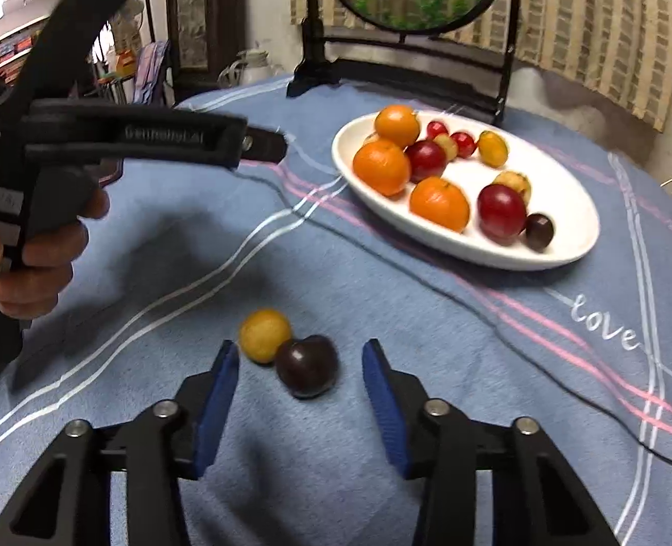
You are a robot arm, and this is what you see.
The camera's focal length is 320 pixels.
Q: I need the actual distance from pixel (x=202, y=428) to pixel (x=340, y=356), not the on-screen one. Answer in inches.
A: 3.9 in
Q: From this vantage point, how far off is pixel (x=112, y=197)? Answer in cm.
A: 26.5 cm
